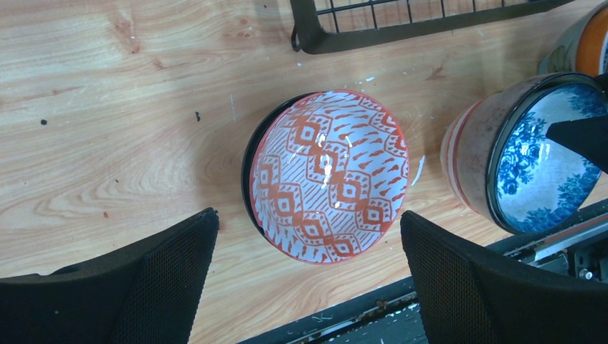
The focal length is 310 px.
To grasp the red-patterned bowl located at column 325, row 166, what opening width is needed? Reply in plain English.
The width of the red-patterned bowl located at column 325, row 166 is 11.8 cm.
